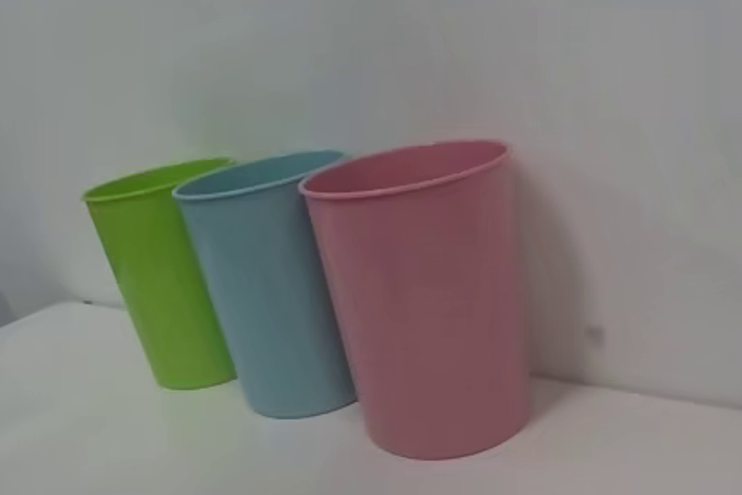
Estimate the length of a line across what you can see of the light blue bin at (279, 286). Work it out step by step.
Actual span ~ 25.7 cm
Edge pixels: (260, 160), (268, 416)
Apparent span = sqrt((268 - 260)**2 + (416 - 160)**2) = 256 px
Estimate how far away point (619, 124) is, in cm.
49.4
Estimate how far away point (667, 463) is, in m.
0.48
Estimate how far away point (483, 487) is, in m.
0.50
